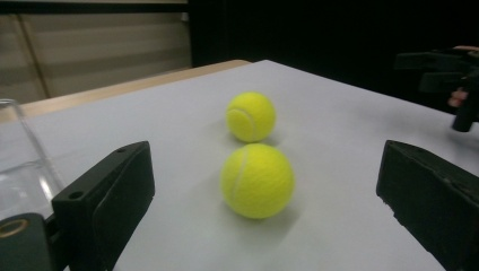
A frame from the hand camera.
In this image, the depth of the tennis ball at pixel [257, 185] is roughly 19.3 centimeters.
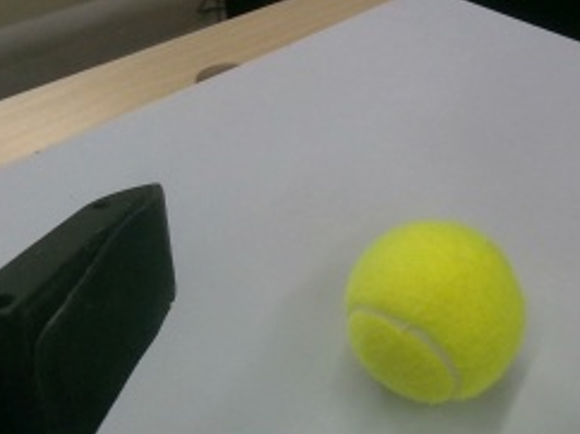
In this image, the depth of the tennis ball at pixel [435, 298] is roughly 17.1 centimeters.
